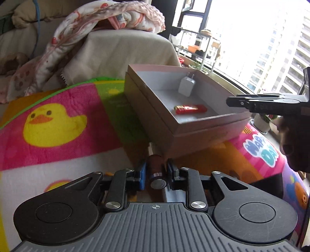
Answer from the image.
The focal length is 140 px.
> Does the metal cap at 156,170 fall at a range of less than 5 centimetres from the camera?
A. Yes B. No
B
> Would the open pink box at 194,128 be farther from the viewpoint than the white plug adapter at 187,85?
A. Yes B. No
B
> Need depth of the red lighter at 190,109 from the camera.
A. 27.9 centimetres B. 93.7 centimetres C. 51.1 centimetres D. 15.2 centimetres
A
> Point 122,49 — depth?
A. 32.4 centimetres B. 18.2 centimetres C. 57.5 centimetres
A
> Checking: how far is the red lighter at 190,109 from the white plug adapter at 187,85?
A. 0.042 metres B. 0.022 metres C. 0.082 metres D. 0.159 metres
C
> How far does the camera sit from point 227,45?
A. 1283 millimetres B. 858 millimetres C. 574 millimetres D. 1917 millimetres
D
